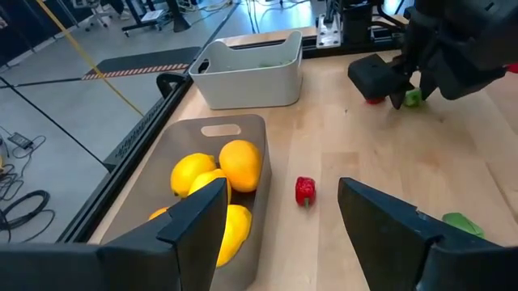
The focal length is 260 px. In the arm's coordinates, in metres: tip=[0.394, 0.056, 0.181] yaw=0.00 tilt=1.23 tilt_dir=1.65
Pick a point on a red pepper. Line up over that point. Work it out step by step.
Red pepper: pixel (304, 186)
Going straight down, the gripper lands: below the image
Gap right in the image ~ 0.007 m
Gap up in the image ~ 0.134 m
Image right, in the arm's axes = (cos(yaw), sin(yaw)) = (cos(0.00), sin(0.00)) = (1.000, 0.000)
Image up, in the arm's axes = (-sin(yaw), cos(yaw)) = (0.000, 1.000)
Move = gap right * image right + gap up * image up = 0.007 * (1.000, 0.000) + 0.134 * (0.000, 1.000) = (0.007, 0.134) m
New position = tip + move = (0.394, 0.056) + (0.007, 0.134) = (0.401, 0.190) m
Distance to move = sqrt(0.007**2 + 0.134**2) = 0.134 m
Lined up before moving (within 0.02 m)? 0.134 >= 0.02, so no
